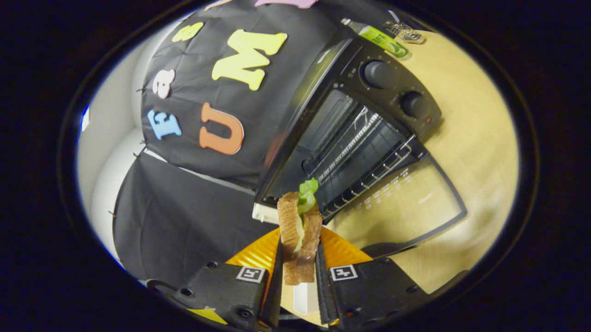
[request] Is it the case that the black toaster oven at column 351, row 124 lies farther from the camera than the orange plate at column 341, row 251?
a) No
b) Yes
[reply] b) Yes
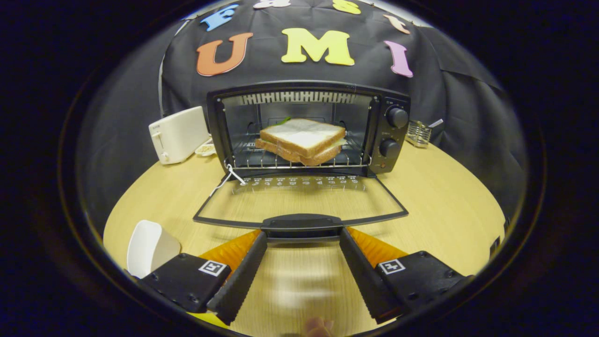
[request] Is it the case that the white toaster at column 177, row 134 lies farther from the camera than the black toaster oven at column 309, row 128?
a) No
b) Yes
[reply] b) Yes
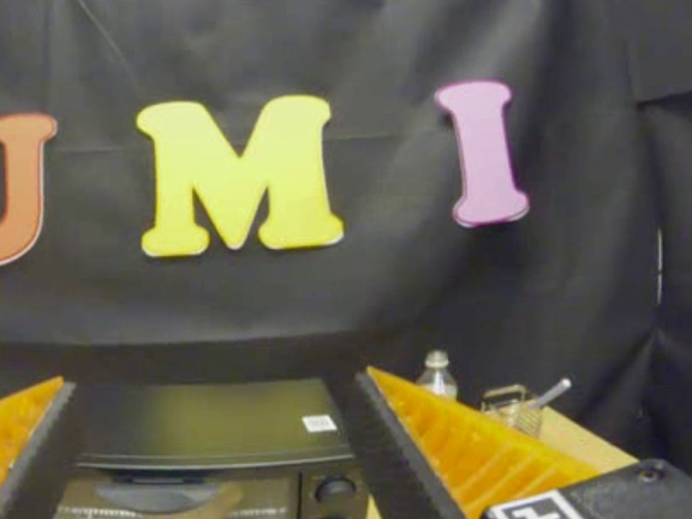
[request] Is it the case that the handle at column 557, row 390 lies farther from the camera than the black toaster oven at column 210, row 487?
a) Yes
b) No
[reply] a) Yes
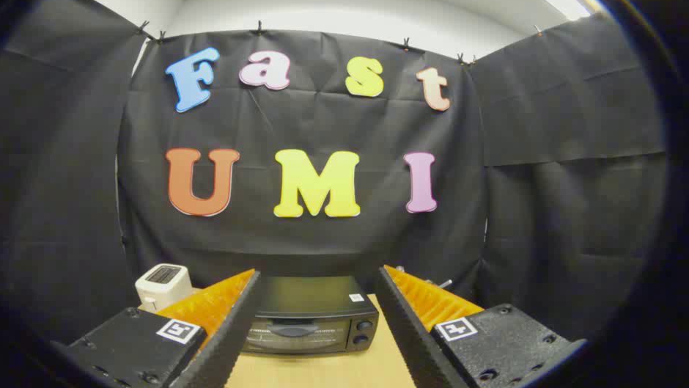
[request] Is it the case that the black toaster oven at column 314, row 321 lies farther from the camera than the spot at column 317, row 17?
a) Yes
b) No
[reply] b) No
